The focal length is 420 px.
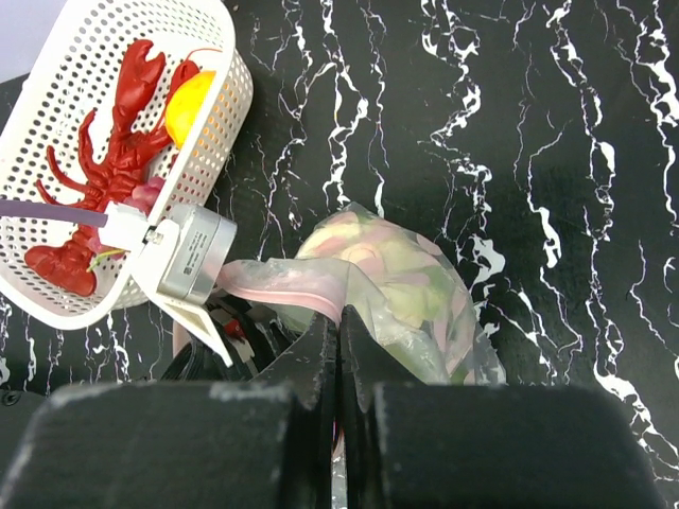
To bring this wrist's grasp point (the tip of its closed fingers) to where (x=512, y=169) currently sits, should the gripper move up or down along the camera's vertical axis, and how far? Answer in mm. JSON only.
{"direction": "up", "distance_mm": 100}

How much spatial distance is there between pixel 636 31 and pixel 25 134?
0.62 metres

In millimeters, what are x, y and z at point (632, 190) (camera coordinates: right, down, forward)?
(238, -57, 338)

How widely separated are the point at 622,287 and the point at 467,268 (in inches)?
4.80

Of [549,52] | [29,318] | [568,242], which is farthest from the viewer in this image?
[29,318]

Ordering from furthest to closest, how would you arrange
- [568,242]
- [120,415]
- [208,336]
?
[568,242], [208,336], [120,415]

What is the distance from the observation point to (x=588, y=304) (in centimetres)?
33.8

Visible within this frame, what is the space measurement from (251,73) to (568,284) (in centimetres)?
39.2

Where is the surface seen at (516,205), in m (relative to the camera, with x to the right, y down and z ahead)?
(0.152, -0.047, 0.365)

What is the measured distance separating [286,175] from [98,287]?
246 millimetres

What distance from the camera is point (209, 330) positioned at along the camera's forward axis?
0.620ft

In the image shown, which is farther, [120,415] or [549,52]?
[549,52]

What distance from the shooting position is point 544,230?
0.35 metres

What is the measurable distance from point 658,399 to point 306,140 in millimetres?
384

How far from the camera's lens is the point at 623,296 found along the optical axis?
13.04 inches

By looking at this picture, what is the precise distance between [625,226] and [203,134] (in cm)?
37.6

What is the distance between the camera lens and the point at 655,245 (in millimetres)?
329

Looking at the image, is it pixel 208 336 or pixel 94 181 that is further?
pixel 94 181

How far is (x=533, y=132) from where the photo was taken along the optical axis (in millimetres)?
368

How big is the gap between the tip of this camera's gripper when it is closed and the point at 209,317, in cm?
7.1

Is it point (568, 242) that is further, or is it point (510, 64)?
point (510, 64)

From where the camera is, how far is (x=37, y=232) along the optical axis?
1.629 ft

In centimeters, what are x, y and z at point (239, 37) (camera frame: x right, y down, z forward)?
(-12.2, -25.8, 48.0)

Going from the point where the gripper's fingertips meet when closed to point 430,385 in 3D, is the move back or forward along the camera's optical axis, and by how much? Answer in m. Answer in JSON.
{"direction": "back", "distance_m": 0.114}

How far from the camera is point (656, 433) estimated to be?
31.3 cm

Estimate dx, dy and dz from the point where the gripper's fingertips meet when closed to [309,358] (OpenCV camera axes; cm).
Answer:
(-0.6, 0.3, -5.6)

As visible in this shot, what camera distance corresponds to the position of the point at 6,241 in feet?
1.53
